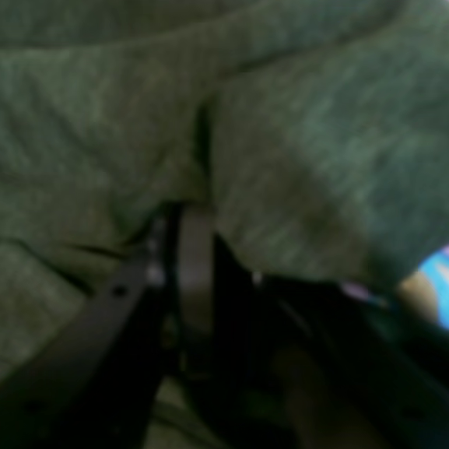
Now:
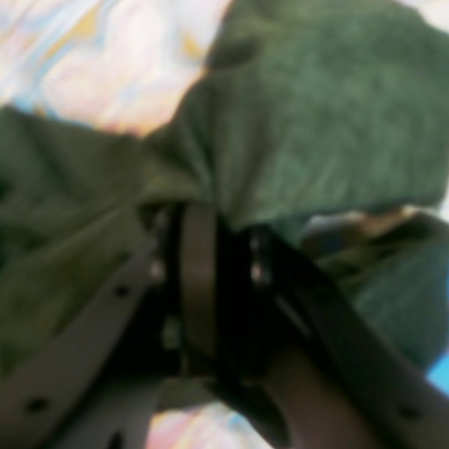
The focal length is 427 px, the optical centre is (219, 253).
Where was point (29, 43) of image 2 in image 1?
out of view
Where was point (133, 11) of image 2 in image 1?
out of view
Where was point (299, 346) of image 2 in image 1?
on the gripper
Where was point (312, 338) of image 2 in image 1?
on the gripper
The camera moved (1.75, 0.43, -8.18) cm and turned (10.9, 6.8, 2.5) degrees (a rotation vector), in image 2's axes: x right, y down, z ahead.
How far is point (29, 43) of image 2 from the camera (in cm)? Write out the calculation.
Match in image 1: out of view, so can't triangulate
Depth by eye ~ 19.2 cm
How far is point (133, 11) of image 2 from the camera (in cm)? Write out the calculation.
Match in image 1: out of view, so can't triangulate
Depth by eye ~ 18.0 cm
